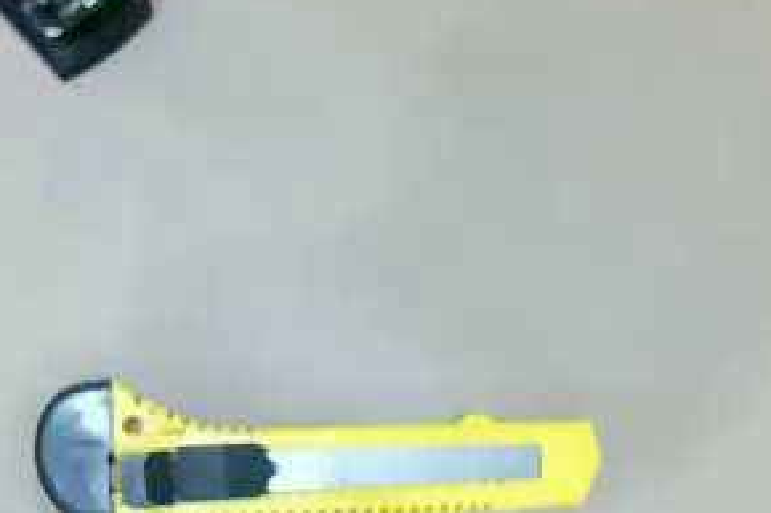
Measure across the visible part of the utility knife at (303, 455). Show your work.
Real size ≈ 15.3 cm
Endpoints: (35, 455), (599, 455)
Size in the image = 599 - 35 = 564 px
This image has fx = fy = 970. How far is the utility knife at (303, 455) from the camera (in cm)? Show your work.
Distance = focal length · real size / size in the image = 970 · 15.3 / 564 = 26.3 cm
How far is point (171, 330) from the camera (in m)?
0.250
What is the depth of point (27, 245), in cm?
24.8
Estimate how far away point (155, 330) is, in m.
0.250
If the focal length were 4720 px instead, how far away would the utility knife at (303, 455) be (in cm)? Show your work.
Distance = focal length · real size / size in the image = 4720 · 15.3 / 564 = 128.0 cm
